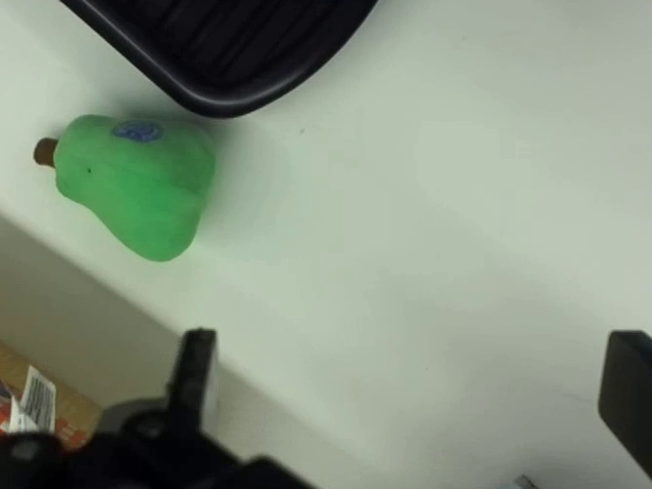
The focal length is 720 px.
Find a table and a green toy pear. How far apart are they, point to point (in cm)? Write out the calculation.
Table: at (519, 231), depth ≈ 37.6 cm
Green toy pear: at (138, 182), depth ≈ 32.9 cm
Offset across the image ≈ 19.3 cm
Depth offset = 37.6 − 32.9 = 4.7 cm
Distance = √(offset across the image² + depth offset²) = √(19.3² + 4.7²) = 19.9 cm
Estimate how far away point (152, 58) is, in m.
0.359
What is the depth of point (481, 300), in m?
0.384
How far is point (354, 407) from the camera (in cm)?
40.3
